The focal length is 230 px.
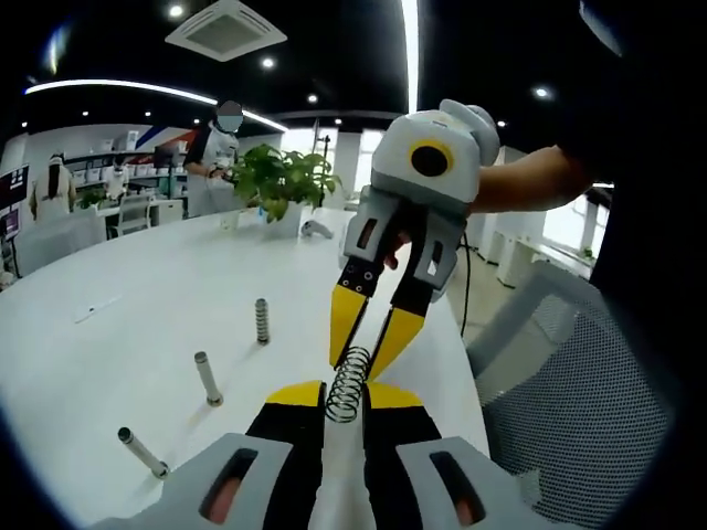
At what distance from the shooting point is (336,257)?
61.9 cm

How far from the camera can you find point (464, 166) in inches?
4.75

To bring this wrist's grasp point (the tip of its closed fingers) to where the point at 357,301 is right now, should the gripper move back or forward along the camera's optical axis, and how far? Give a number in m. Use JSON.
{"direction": "forward", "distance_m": 0.021}

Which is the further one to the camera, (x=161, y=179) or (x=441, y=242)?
(x=161, y=179)

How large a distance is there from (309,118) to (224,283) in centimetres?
537.9

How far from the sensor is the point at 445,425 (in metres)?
0.17

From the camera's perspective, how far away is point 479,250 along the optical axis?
4.57 m

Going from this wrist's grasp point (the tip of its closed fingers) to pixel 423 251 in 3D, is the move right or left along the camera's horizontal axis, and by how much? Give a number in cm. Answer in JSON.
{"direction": "right", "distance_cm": 4.6}

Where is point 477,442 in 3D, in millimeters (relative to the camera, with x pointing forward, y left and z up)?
(146, -116, -153)

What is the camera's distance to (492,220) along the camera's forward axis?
4.22m

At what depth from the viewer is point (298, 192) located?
2.399ft

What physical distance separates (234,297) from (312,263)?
0.24 meters

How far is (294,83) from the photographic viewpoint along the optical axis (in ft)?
10.13

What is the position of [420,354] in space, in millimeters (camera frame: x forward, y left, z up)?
(273, -89, -103)

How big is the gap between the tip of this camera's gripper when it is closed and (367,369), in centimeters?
1.4

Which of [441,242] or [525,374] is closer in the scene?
[441,242]

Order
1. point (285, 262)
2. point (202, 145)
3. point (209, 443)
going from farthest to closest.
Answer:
point (202, 145)
point (285, 262)
point (209, 443)

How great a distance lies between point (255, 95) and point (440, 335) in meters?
5.19

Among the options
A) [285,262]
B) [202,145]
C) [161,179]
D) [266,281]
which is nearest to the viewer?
[266,281]

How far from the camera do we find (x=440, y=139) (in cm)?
11.3

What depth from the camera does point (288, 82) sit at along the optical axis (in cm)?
304.6

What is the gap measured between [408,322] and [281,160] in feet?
2.45

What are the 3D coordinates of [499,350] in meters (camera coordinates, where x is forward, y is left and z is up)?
(0.260, -0.205, -0.106)

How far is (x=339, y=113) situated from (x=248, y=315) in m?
5.02

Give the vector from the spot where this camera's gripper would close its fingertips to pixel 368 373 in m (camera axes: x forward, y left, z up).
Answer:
(0.010, -0.007, 0.001)

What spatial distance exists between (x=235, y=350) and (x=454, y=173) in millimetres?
273

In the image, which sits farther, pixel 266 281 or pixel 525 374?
pixel 266 281
